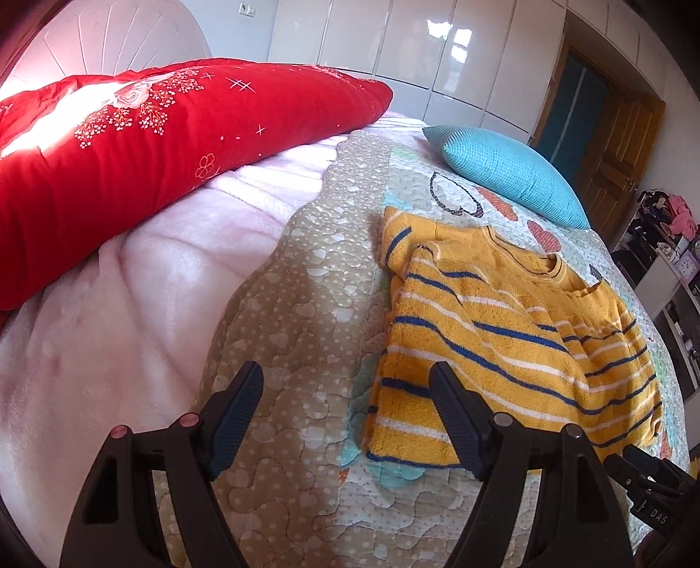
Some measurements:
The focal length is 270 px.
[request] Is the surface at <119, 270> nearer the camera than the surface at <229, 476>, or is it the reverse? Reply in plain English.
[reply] Weighing the surface at <119, 270> against the surface at <229, 476> for camera distance, the nearer is the surface at <229, 476>.
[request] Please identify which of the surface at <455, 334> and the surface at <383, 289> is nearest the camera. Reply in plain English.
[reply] Between the surface at <455, 334> and the surface at <383, 289>, the one more in the foreground is the surface at <455, 334>.
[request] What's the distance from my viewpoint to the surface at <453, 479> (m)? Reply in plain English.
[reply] The depth at the surface at <453, 479> is 0.126m.
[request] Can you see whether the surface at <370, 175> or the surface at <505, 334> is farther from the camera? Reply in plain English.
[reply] Seen from the camera, of the surface at <370, 175> and the surface at <505, 334> the further one is the surface at <370, 175>.
